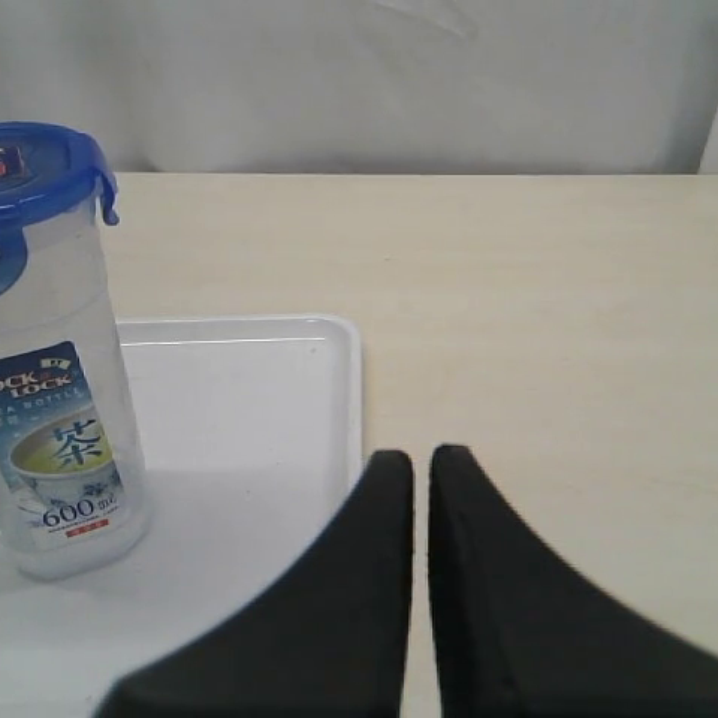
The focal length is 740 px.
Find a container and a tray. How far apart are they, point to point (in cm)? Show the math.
Container: at (23, 374), depth ~ 25.9 cm
Tray: at (249, 403), depth ~ 42.2 cm
Difference in the image plane ~ 5.3 cm
Depth difference = 42.2 - 25.9 = 16.3 cm
Total distance = sqrt(difference in the image plane**2 + depth difference**2) = sqrt(5.3**2 + 16.3**2) = 17.1 cm
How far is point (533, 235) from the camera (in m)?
0.601
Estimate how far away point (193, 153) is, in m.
0.701
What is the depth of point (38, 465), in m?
0.284
